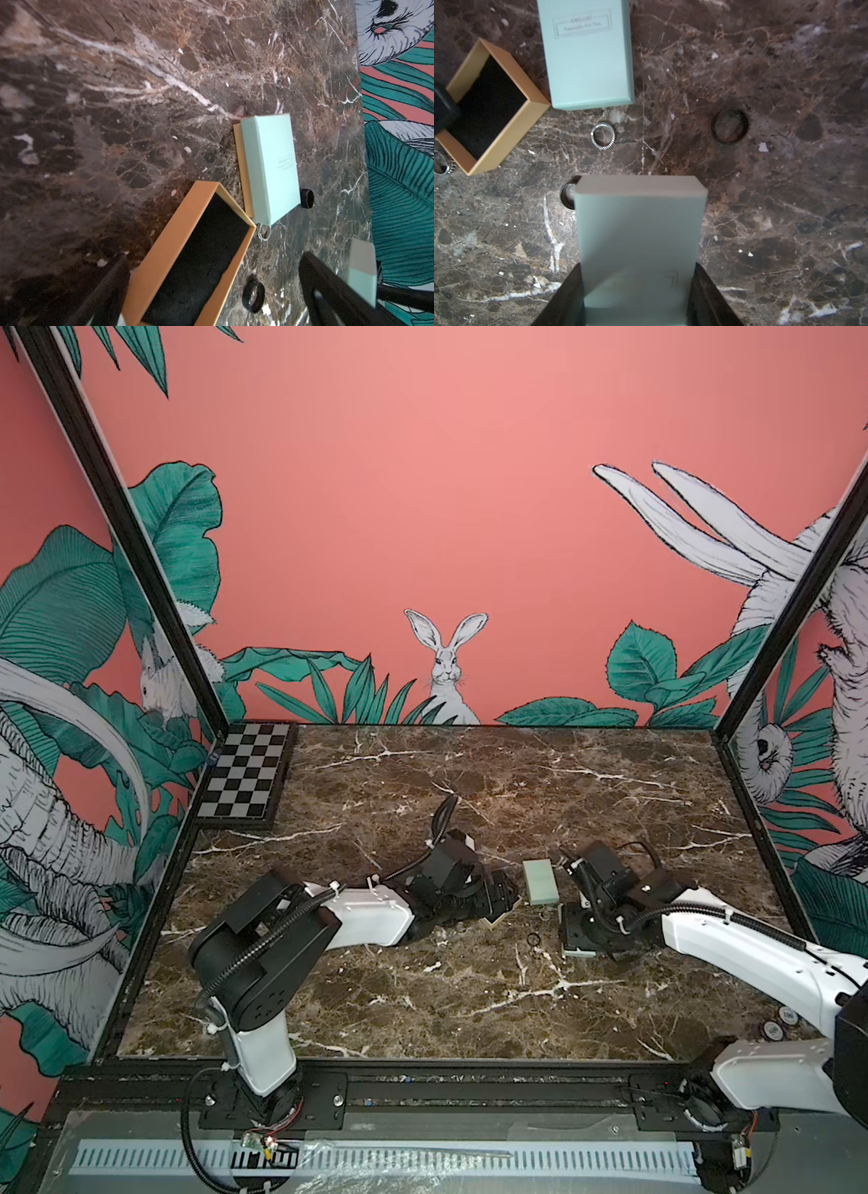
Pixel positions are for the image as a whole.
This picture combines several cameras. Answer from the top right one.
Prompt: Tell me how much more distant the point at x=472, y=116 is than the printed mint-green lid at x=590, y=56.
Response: around 35 millimeters

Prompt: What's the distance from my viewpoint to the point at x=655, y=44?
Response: around 130 millimeters

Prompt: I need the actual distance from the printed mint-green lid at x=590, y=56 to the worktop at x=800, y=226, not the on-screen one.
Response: around 184 millimeters

